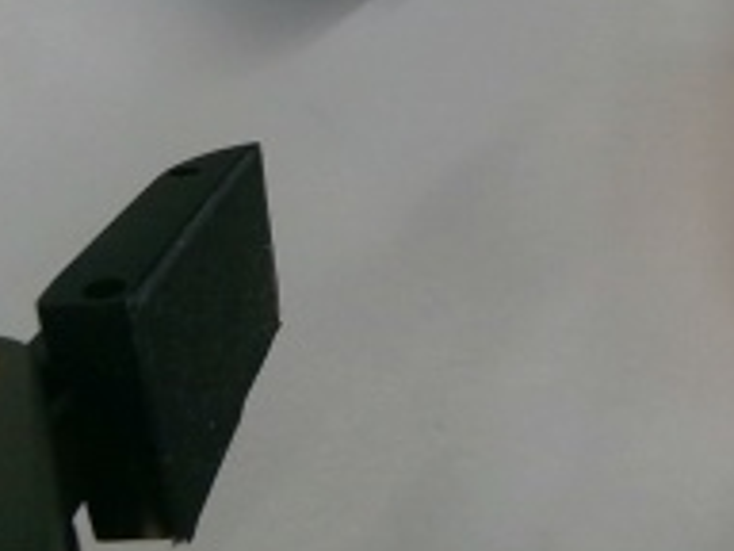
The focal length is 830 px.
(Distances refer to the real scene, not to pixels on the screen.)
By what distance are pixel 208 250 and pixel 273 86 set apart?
0.500 ft

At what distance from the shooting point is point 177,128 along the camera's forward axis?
232 mm

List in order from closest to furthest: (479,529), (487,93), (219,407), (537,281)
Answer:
(219,407)
(479,529)
(537,281)
(487,93)

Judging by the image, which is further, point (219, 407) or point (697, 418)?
point (697, 418)

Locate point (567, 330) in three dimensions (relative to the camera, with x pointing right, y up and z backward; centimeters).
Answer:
(5.0, -1.4, -20.3)

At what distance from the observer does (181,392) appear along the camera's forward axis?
0.09 m

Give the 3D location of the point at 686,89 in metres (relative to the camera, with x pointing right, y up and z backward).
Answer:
(0.091, 0.053, -0.226)

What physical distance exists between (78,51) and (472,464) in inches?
6.25

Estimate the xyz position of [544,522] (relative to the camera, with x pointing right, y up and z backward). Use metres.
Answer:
(0.041, -0.056, -0.187)

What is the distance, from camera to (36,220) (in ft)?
0.74

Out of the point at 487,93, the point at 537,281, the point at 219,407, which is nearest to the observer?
the point at 219,407

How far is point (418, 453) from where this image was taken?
19.5 centimetres

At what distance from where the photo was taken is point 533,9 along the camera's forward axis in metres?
0.24

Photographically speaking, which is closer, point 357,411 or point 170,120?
point 357,411

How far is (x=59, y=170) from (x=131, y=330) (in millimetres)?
168

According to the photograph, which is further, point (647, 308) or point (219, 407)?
point (647, 308)

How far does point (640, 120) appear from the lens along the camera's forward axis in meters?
0.22

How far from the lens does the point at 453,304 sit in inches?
8.19

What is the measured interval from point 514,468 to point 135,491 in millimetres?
125

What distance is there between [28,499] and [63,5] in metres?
0.22

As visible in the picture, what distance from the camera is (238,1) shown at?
0.25 metres

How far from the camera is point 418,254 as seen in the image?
0.21 metres
